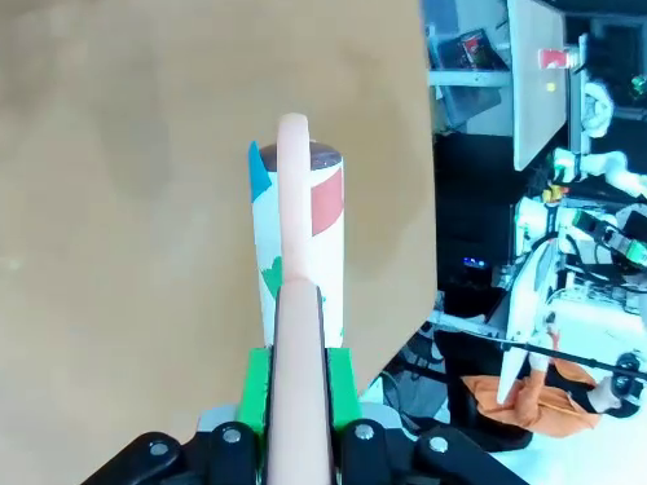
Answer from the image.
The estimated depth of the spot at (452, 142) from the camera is 79.4 in.
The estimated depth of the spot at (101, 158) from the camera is 11.4 in.
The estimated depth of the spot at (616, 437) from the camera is 93.7 in.
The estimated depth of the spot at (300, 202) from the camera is 6.3 in.
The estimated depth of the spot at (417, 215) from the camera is 27.4 in.
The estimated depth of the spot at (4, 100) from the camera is 8.8 in.
